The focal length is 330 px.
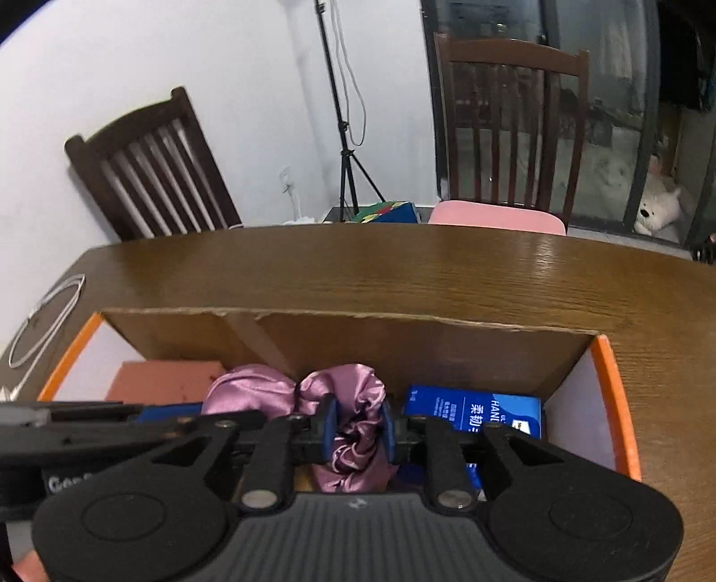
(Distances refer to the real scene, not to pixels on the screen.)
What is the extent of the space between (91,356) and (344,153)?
1402 millimetres

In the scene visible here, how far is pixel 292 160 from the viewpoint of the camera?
1.33 m

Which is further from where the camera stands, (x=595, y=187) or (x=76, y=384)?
(x=595, y=187)

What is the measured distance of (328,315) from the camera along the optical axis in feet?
0.51

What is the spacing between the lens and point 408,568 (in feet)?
0.13

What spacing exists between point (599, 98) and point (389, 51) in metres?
1.06

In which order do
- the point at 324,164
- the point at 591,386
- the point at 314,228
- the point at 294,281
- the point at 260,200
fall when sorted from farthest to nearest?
the point at 324,164
the point at 260,200
the point at 314,228
the point at 294,281
the point at 591,386

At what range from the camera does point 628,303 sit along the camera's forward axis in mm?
214

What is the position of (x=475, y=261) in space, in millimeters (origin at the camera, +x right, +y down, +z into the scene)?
(102, -54, 275)

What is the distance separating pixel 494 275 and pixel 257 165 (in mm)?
1122

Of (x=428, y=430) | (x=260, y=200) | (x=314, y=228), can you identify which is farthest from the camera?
(x=260, y=200)

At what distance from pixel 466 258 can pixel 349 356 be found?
166 millimetres

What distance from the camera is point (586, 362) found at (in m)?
0.13

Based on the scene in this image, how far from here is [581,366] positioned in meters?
0.14

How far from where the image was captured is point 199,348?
0.636 ft

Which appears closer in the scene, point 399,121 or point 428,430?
point 428,430

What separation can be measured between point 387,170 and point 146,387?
5.293 feet

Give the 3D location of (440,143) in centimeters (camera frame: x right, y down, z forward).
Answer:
(40.1, -88.9, 143.1)

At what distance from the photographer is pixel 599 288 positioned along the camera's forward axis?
0.23m

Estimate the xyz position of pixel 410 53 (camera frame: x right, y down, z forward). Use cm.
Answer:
(22.6, -119.0, 109.1)

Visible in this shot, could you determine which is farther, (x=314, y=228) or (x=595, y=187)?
(x=595, y=187)

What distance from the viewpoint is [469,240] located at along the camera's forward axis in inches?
11.74

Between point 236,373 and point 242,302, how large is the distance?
0.425ft
